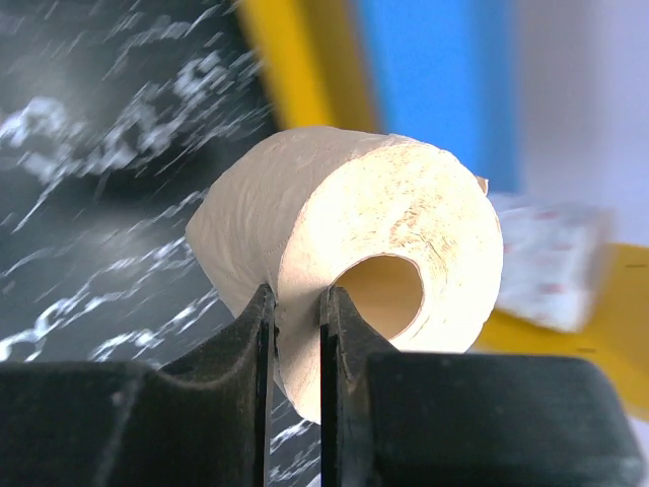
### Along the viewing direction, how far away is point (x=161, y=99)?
32.5 centimeters

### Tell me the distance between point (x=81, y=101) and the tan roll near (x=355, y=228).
26.2 centimeters

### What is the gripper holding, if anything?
Roll

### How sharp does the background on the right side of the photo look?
Blurry and out of focus

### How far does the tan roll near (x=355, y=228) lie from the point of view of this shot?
13.9 centimeters

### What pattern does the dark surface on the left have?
White marble-like veins

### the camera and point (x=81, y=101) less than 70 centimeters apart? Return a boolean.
true

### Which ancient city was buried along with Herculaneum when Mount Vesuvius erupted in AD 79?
Pompeii was buried by the eruption.

